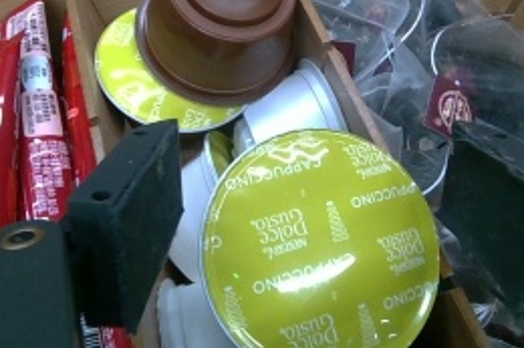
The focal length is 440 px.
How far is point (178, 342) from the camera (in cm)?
11.1
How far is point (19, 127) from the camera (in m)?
0.124
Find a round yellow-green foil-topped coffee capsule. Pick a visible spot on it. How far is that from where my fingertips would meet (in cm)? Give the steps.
Where the fingertips would meet: at (313, 158), depth ~ 11.4 cm
Round yellow-green foil-topped coffee capsule: at (321, 244), depth ~ 9.3 cm
Ahead = object depth - fingertip depth = 9.3 - 11.4 = -2.1 cm
Right of the fingertips ~ 0.0 cm
Down from the fingertips ~ 1.7 cm
Total distance = sqrt(ahead**2 + right**2 + down**2) = sqrt((-2.1)**2 + 0.0**2 + 1.7**2) = 2.7 cm
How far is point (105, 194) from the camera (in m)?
0.068
